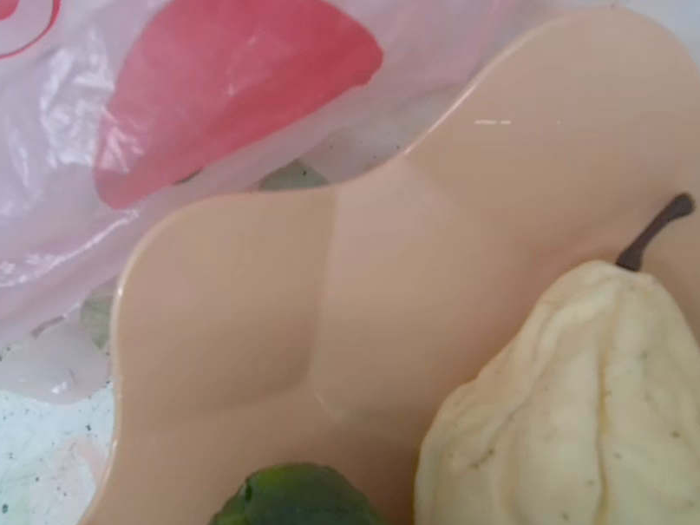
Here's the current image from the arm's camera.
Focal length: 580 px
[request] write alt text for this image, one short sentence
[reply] A wavy-edged dish holds a pale, ridged pear-shaped item and a dark green one, next to a pink and red plastic bag.
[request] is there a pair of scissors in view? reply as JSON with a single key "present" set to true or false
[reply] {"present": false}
[request] Work out whether pixel x=565, y=485 or pixel x=47, y=364 is the more distant one.
[reply] Pixel x=47, y=364
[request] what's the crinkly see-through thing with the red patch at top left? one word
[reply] bag
[request] Based on this photo, what's the distance between the peach dish at x=381, y=269 and pixel x=565, y=485, in cm?
[reply] 6 cm
[request] Checking: how far is pixel x=559, y=359 from my camera right now, in cm?
[reply] 12 cm
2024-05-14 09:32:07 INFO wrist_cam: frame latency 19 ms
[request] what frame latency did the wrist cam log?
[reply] 19 ms
[request] Estimate the distance from the camera to the peach dish at x=381, y=269. (in cm)
[reply] 14 cm
